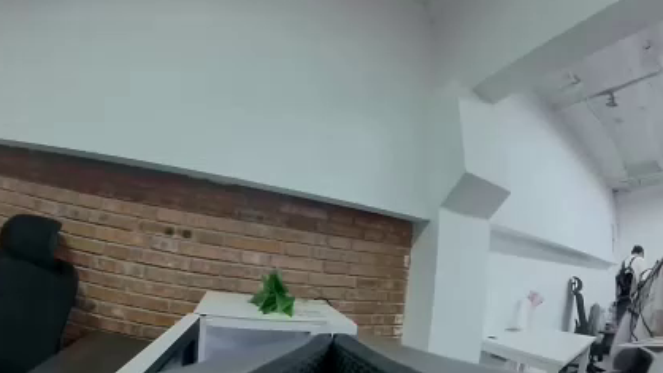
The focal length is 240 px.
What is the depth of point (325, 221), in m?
1.060
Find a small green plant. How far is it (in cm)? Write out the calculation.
Pixel: (273, 292)
Edge pixels: (262, 284), (292, 315)
Apparent size = √((292 − 262)² + (315 − 284)²) = 43 px
Physical size ≈ 12.2 cm
Distance = focal length × physical size ÷ apparent size = 240 × 12.2 ÷ 43 = 68.1 cm
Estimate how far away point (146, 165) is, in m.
0.730
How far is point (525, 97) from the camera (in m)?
1.862
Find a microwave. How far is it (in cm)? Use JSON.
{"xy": [252, 324], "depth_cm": 55.2}
